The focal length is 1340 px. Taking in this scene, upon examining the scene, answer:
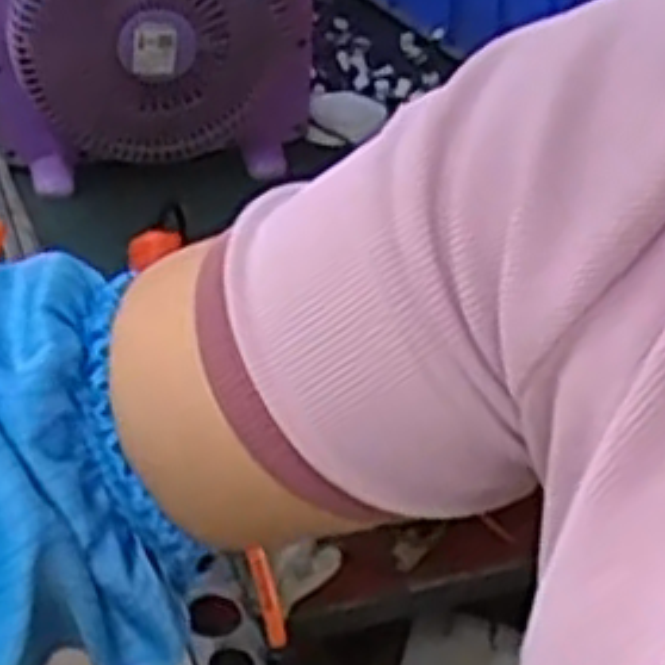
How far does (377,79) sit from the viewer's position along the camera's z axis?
4.709 ft

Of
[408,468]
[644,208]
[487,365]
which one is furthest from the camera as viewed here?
[408,468]

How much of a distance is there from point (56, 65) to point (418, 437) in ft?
3.024

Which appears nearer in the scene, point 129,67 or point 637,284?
point 637,284

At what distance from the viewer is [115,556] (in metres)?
0.338

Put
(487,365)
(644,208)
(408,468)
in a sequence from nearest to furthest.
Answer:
1. (644,208)
2. (487,365)
3. (408,468)

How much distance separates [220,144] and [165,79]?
10.0 cm

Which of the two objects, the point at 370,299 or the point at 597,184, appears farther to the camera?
the point at 370,299

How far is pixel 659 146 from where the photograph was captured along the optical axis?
25.1cm

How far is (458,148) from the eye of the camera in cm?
27.8

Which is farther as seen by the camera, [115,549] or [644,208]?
[115,549]

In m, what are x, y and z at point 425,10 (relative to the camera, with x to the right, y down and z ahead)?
(0.107, -0.372, 1.547)

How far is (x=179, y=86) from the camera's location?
3.936ft

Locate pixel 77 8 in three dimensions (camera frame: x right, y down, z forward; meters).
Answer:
(-0.219, -0.279, 1.129)

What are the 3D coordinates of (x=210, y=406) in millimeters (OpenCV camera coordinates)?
(-29, 18, 321)

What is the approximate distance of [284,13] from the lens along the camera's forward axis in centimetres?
121.2

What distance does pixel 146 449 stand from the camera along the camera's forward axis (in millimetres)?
331

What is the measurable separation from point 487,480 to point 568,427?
0.052 meters

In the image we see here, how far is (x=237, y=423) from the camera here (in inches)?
12.69

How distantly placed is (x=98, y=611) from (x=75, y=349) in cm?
6.6

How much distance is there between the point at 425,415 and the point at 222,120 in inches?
38.41

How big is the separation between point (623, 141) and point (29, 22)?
963mm

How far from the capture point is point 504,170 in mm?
268
